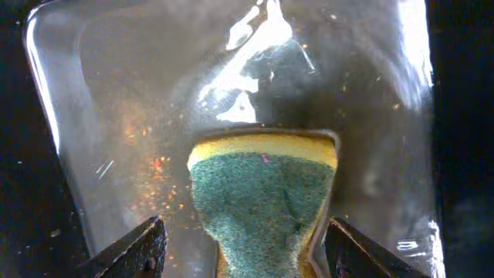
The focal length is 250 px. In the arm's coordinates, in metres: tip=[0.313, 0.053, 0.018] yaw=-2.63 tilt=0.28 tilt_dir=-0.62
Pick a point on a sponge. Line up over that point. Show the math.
Sponge: at (262, 192)
Going straight down, the gripper lands at: (244, 230)
Offset right in the picture ≈ 0.006 m
Offset up in the picture ≈ 0.017 m
Picture right, in the arm's axes = (cos(yaw), sin(yaw)) = (cos(-2.63), sin(-2.63)) = (-0.872, -0.490)
Picture up, in the arm's axes = (-sin(yaw), cos(yaw)) = (0.490, -0.872)
Move = offset right × picture right + offset up × picture up = 0.006 × (-0.872, -0.490) + 0.017 × (0.490, -0.872) = (0.003, -0.018) m
Target = tip + move = (0.313, 0.053) + (0.003, -0.018) = (0.316, 0.035) m
Distance to move = √(0.003² + (-0.018)²) = 0.018 m
Lined up already (within 0.02 m)? 0.018 < 0.02, so yes
